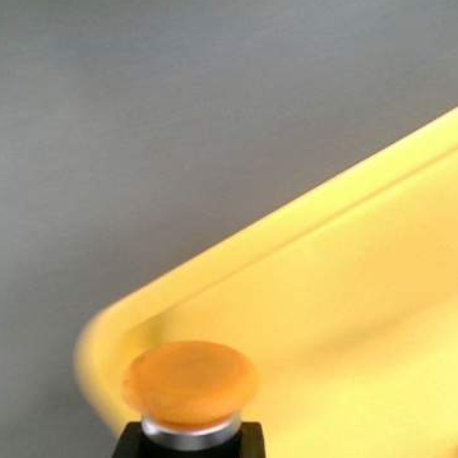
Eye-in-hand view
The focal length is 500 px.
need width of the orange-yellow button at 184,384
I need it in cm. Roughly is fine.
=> Around 4cm
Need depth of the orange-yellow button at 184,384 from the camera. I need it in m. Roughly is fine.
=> Around 0.13m
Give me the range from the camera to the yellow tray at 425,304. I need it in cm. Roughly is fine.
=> Around 25cm
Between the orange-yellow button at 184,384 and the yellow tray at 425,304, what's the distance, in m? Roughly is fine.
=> Around 0.17m
